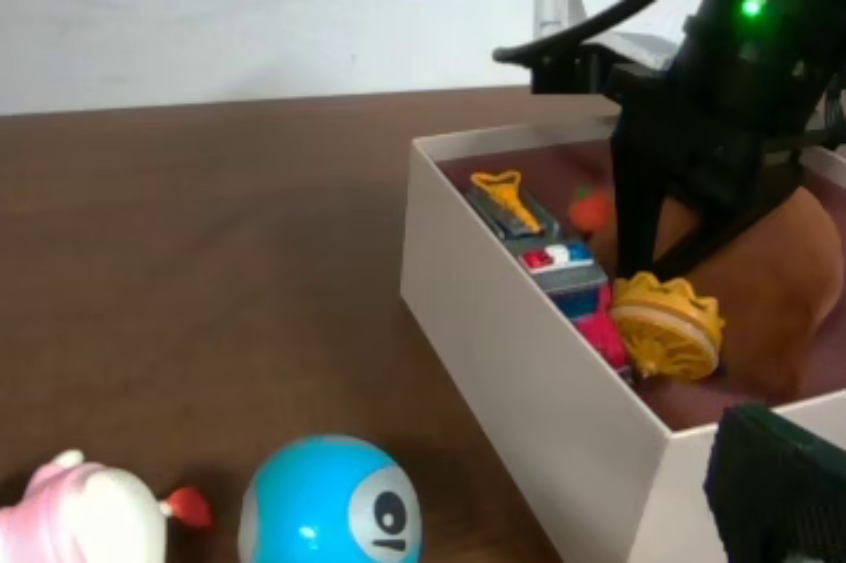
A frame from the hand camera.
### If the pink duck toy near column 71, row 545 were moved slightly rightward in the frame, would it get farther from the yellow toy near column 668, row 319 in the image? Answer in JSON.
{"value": "no"}

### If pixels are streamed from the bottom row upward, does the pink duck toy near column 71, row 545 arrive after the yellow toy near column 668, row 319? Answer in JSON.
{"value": "no"}

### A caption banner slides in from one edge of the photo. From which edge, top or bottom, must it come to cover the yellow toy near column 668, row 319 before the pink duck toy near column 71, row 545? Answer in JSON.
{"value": "top"}

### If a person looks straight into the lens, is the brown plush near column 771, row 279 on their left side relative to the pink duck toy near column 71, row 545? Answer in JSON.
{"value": "yes"}

